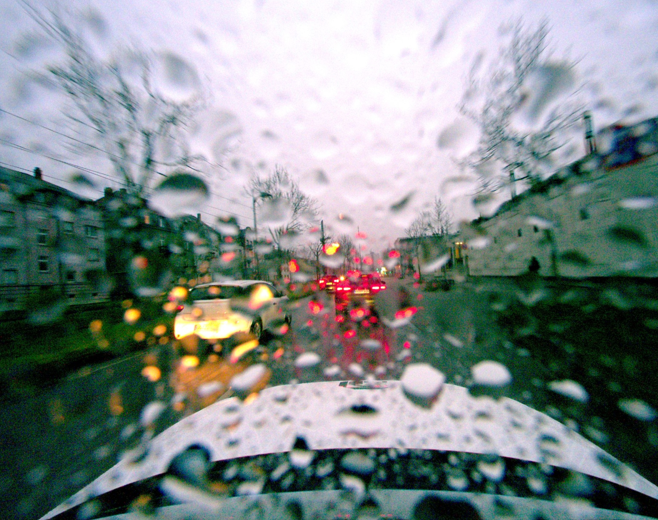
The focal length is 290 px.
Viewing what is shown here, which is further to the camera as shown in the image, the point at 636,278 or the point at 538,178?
the point at 636,278

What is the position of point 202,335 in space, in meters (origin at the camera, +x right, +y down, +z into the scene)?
(-2.33, 1.40, 5.77)

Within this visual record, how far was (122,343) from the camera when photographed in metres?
7.39

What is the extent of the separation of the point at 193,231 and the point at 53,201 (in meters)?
26.7

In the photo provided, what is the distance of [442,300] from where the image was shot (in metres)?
12.5

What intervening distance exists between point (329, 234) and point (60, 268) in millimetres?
33562

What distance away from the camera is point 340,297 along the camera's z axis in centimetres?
942

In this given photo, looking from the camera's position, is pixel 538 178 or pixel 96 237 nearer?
pixel 538 178

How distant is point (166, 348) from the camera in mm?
6248

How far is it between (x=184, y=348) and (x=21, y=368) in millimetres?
2519

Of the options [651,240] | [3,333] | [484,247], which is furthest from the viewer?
[484,247]

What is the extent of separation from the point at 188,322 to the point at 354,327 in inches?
188

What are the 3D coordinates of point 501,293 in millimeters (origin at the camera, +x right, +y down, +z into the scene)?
(7947, 1527, 12697)

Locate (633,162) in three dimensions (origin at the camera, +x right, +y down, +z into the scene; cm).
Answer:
(361, -114, 317)

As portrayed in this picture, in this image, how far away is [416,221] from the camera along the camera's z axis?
3202cm

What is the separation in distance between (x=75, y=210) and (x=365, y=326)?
47831 millimetres

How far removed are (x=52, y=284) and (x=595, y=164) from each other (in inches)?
1977

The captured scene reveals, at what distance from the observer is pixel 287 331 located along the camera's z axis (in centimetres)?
836

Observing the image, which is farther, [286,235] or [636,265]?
[286,235]

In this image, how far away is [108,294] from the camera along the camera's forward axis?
4579 centimetres

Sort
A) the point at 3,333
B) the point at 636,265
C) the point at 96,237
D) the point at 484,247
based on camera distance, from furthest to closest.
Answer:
the point at 96,237, the point at 484,247, the point at 3,333, the point at 636,265

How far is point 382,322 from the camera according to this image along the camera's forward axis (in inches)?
360

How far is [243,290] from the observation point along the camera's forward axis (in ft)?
21.9
